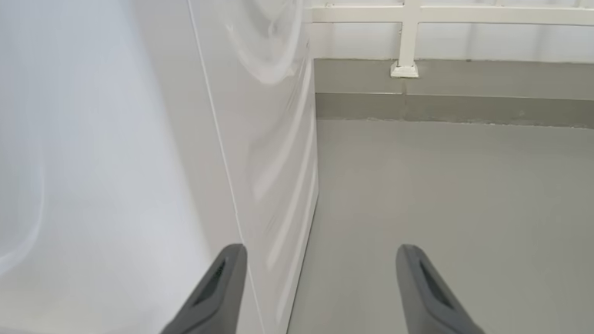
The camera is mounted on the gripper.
Under 60 centimetres from the camera, the point at column 115, row 325?
Yes
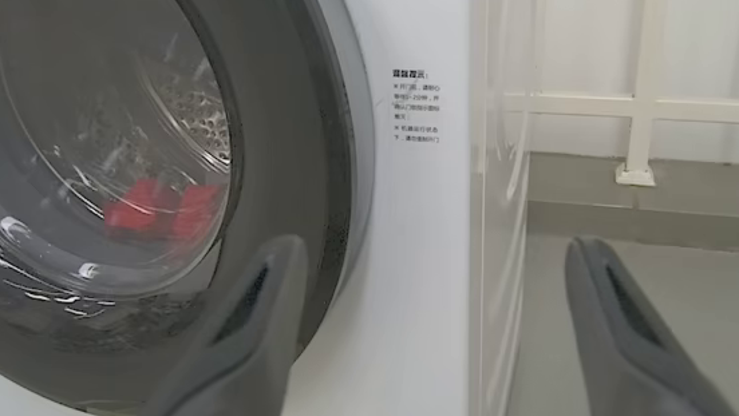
Under 210 centimetres from the camera, the point at column 546, row 368?
Yes
